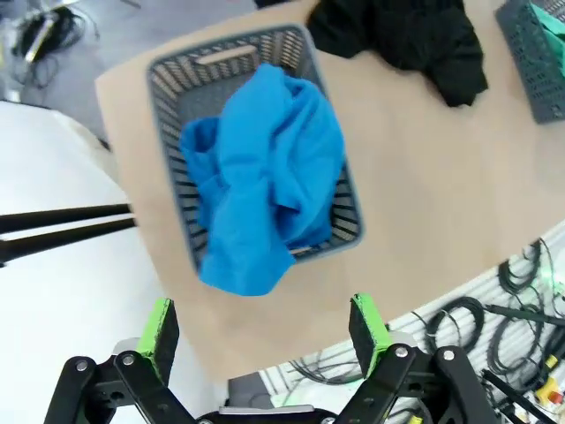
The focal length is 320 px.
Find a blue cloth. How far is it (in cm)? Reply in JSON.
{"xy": [266, 161], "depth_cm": 29.1}
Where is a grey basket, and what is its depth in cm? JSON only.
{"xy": [192, 81], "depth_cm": 46.0}
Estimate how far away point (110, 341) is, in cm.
59.8
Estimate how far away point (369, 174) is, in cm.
51.5
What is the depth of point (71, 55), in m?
1.286
